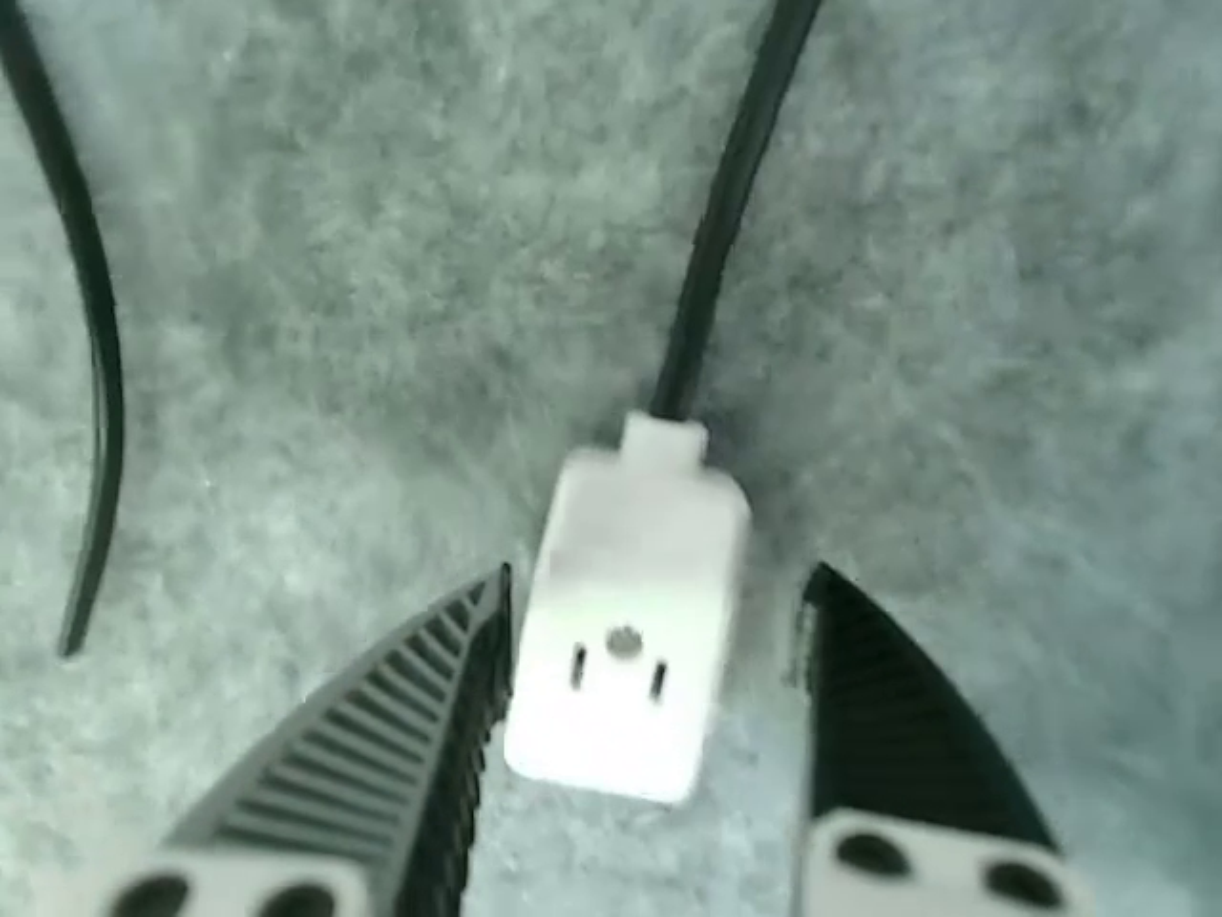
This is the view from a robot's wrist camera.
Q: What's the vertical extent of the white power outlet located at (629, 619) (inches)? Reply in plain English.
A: I'd say 0.9 inches.
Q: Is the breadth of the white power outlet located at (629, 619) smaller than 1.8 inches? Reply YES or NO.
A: YES
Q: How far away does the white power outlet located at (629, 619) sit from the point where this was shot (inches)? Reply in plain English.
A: It's roughly 5.0 inches from the lens.
